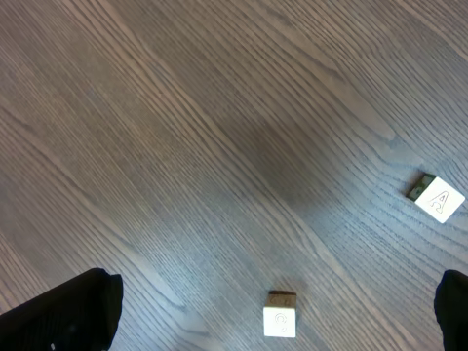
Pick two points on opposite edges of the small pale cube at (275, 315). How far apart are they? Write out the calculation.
Actual size ≈ 3.0 cm
Edge pixels: (263, 315), (294, 315)
Size in pixels = 294 - 263 = 31 px
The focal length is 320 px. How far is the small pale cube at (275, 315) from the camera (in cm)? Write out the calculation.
Depth = focal length × actual size / size in pixels = 320 × 3.0 / 31 = 31.0 cm
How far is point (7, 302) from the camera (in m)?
0.39
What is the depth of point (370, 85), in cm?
30.2
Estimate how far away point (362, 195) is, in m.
0.31
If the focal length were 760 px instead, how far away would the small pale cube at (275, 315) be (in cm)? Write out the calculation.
Depth = focal length × actual size / size in pixels = 760 × 3.0 / 31 = 73.5 cm
